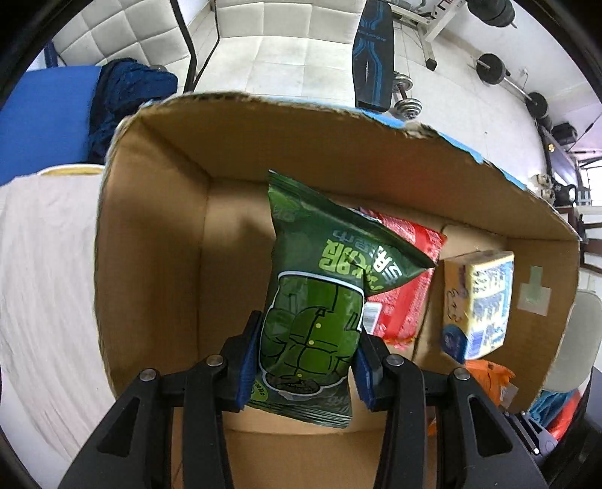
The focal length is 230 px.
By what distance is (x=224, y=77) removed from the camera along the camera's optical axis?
0.422 meters

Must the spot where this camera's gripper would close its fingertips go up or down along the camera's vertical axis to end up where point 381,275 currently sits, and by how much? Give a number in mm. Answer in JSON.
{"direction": "up", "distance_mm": 27}

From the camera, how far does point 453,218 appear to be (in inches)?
6.69

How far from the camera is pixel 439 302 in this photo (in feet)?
0.608

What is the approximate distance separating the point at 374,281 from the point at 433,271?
130 mm

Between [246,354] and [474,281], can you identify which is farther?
[474,281]

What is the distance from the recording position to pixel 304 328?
0.084m

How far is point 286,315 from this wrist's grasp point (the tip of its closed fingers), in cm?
4.6

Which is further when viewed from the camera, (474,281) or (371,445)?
(371,445)

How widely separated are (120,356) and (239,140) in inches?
4.14

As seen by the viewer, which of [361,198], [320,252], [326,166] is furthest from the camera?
[361,198]

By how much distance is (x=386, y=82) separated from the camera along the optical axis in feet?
2.460

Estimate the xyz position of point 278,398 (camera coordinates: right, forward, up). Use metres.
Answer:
(-0.011, 0.086, -0.062)

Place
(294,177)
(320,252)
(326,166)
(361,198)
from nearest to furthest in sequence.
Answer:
(320,252), (326,166), (294,177), (361,198)

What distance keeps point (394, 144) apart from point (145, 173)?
9.8 cm

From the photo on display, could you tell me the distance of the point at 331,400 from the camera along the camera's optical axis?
84 millimetres

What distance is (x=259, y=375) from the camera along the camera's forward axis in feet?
0.288

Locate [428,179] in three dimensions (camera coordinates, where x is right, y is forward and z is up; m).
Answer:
(0.063, 0.100, 0.038)

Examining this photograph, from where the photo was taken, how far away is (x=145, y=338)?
0.089m

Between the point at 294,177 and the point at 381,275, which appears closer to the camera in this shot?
the point at 381,275

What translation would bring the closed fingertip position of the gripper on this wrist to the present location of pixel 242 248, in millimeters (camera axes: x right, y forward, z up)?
(-44, 33, 40)

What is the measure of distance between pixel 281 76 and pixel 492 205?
0.552 meters

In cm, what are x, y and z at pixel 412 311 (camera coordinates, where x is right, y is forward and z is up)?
(8.0, 15.3, -4.1)

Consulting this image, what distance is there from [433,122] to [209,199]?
1223 mm

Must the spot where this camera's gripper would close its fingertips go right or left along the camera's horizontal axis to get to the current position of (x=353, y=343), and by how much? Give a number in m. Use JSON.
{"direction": "right", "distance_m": 0.019}

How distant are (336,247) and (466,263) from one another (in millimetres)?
130

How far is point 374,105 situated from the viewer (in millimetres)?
794
